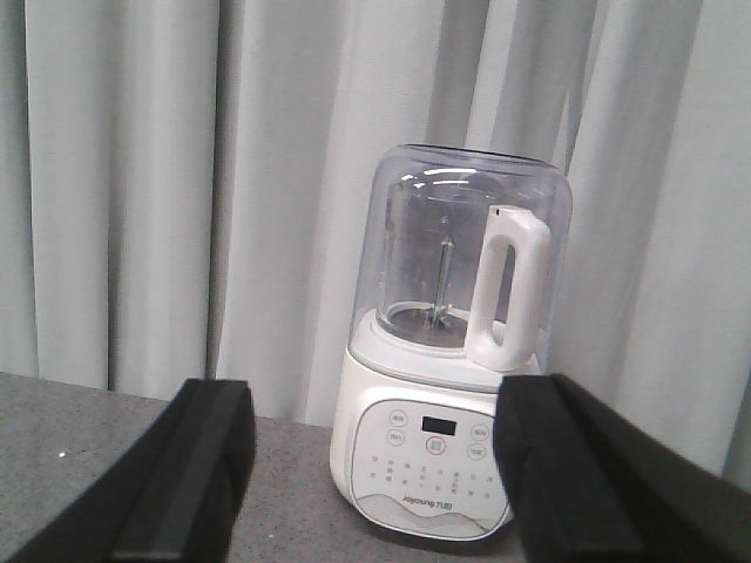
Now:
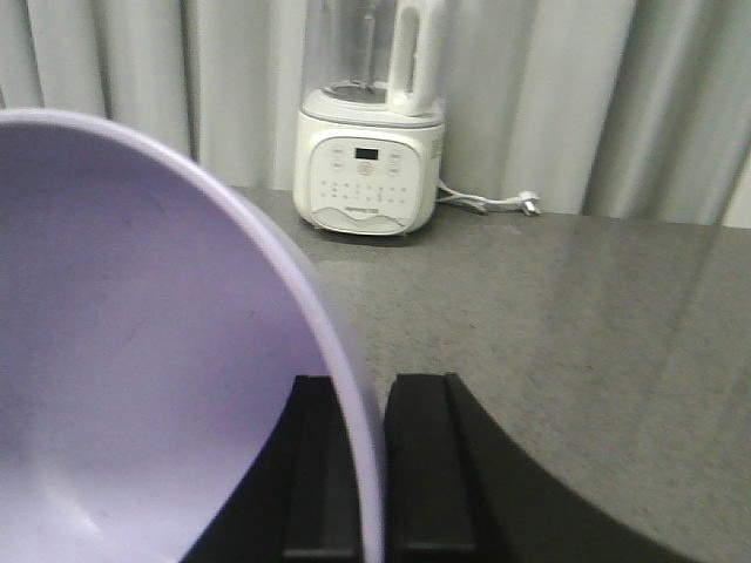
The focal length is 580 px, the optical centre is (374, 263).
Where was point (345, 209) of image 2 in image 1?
[403, 499]
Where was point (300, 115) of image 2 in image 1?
[349, 358]
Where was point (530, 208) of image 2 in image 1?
hidden
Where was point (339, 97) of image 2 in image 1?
[403, 336]
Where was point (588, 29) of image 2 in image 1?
[724, 258]
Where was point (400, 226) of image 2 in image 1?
[482, 531]
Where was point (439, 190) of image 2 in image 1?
hidden
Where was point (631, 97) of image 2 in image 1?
out of view
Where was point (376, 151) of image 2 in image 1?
[452, 424]
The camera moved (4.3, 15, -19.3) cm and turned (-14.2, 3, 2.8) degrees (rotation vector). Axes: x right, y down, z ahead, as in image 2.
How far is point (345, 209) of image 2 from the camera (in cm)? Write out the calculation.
Same point in image 1: (403, 499)
Lens distortion: small
Corrected for the turn = (403, 499) rotated by (14.2, -3, -2.8) degrees = (379, 343)
Parallax in y = 343 − 209 = 134 px
Pixels from centre = 343 − 263 = 80 px
Depth = (focal length × move down − pixels from centre × move ahead) ÷ parallax = (580 × 15 − 80 × (-19.3)) ÷ 134 = (8700 − (-1544)) ÷ 134 = 10244 ÷ 134 = 76.4 cm
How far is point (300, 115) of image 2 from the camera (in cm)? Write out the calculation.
Same point in image 1: (349, 358)
Lens distortion: small
Corrected for the turn = (349, 358) rotated by (14.2, -3, -2.8) degrees = (320, 215)
Parallax in y = 215 − 115 = 100 px
Pixels from centre = 215 − 263 = -48 px
Depth = (focal length × move down − pixels from centre × move ahead) ÷ parallax = (580 × 15 − (-48) × (-19.3)) ÷ 100 = (8700 − 926.4) ÷ 100 = 7773.6 ÷ 100 = 77.7 cm
